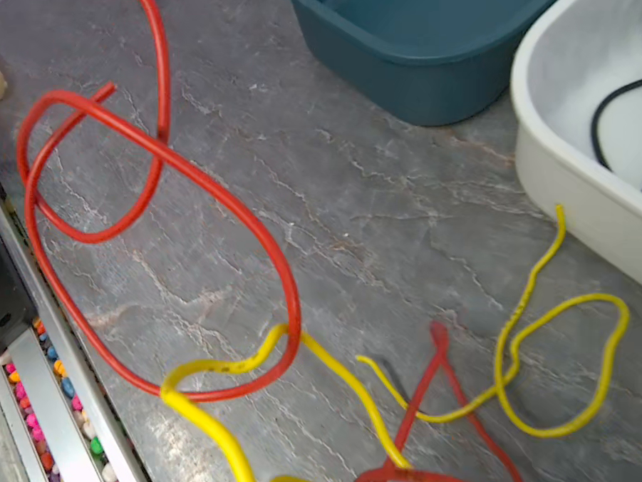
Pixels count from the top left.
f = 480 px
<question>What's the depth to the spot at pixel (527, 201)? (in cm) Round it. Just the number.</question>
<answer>27</answer>
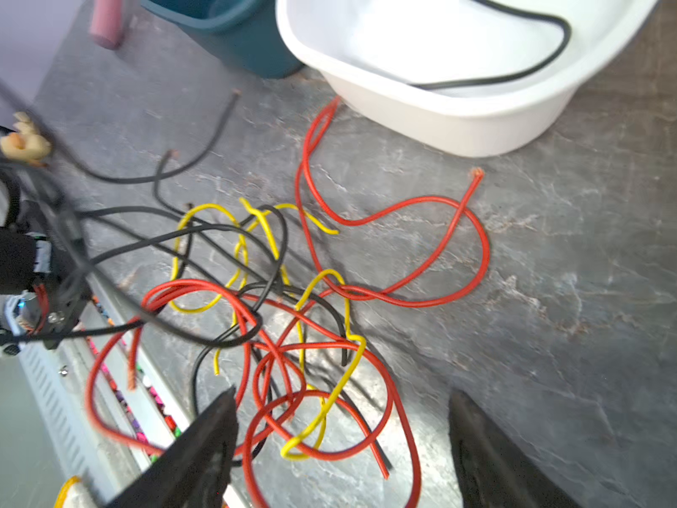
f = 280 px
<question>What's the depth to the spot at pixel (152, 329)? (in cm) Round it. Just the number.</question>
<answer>25</answer>
